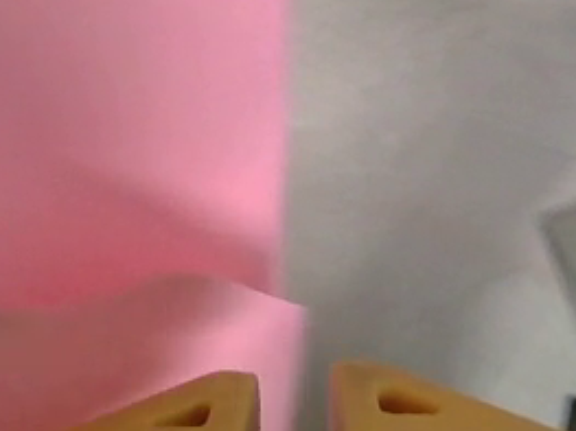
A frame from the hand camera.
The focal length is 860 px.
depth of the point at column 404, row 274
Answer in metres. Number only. 0.186
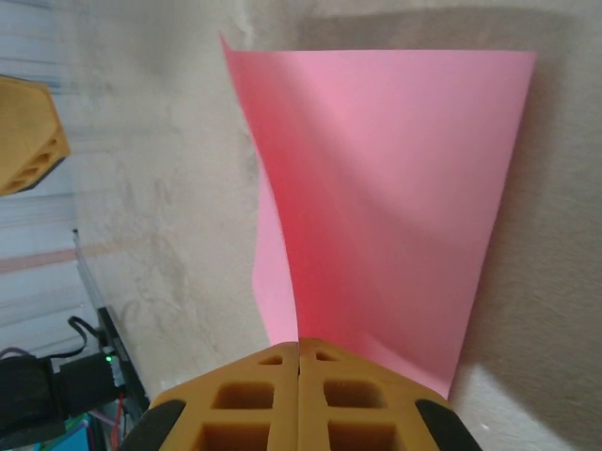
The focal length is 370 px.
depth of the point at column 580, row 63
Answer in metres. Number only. 0.065
